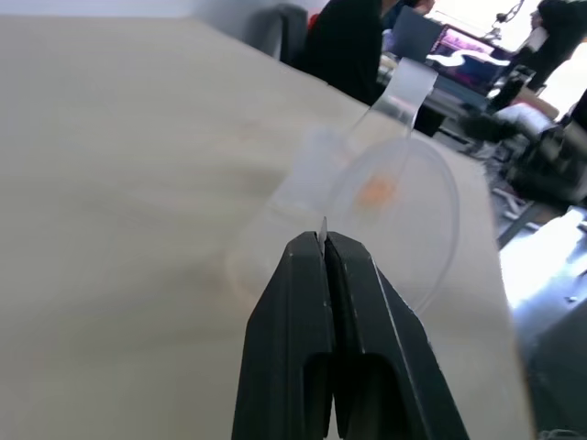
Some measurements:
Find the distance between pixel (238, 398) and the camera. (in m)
Pixel (238, 398) sits about 0.058m away.
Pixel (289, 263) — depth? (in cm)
Its depth is about 7.3cm.
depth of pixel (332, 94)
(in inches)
31.7in, roughly.
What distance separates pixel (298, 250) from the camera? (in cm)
It's 7.8cm away.
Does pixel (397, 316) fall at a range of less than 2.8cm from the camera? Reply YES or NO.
NO
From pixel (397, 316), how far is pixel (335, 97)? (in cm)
Estimated: 79.7cm.
